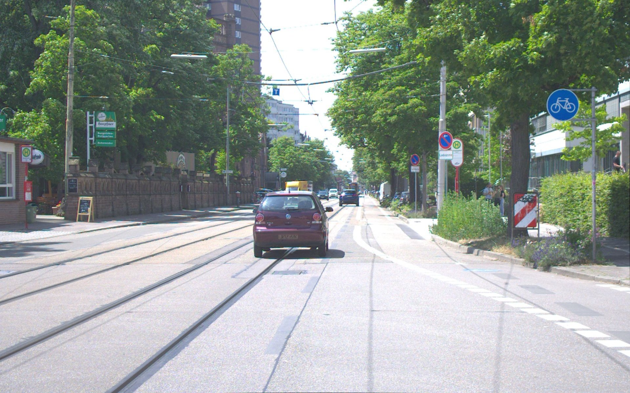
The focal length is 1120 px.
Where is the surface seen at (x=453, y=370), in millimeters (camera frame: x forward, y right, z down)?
(9324, 1165, 1471)

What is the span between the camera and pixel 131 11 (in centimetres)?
6385

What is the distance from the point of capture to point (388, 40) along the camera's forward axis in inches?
2554

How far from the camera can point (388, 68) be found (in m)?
64.3

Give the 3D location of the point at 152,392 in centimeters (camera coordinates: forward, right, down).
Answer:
(851, -121, 151)

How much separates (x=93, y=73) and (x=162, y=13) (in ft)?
66.7

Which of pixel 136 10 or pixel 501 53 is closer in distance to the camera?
pixel 501 53

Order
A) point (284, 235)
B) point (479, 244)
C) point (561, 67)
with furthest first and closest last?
point (479, 244), point (284, 235), point (561, 67)

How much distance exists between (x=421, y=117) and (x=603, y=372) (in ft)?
163

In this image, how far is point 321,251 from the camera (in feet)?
80.7

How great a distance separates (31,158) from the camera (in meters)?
41.8

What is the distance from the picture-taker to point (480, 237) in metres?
31.3

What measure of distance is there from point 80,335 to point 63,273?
379 inches

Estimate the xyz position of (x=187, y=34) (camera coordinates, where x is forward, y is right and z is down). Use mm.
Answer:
(77997, -8730, -10925)

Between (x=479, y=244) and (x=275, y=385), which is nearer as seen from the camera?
(x=275, y=385)

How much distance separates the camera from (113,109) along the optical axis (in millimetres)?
55615

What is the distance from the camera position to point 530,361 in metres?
9.79

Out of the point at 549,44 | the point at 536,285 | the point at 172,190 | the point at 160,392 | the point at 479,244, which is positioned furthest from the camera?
the point at 172,190

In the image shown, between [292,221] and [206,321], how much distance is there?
1088 centimetres

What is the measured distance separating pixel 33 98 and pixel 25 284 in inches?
1807

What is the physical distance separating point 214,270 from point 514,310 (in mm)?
9126

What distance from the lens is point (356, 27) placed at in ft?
224
